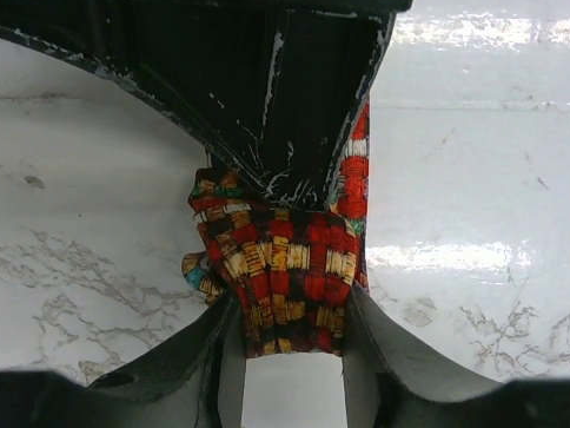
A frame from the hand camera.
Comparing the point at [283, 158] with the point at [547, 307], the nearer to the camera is the point at [283, 158].
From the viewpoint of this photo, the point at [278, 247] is 131 millimetres away.
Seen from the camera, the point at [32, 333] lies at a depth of 186 millimetres.
